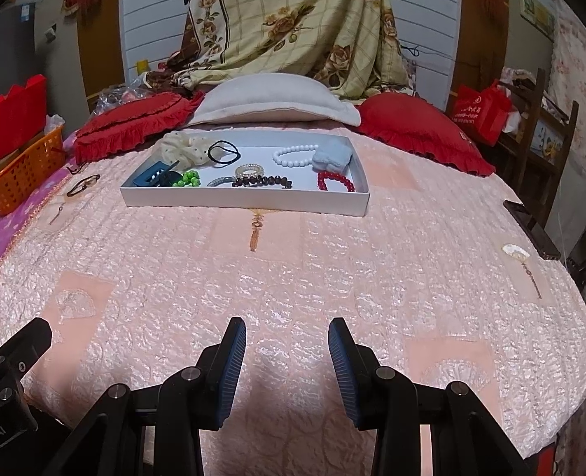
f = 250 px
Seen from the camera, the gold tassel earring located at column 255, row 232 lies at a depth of 11.0 inches.
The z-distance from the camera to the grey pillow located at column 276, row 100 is 20.2 inches.
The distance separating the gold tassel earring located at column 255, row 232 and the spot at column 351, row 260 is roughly 4.3 inches.
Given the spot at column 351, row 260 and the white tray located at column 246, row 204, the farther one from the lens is the white tray located at column 246, row 204.
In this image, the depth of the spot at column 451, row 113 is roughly 41.9 inches.
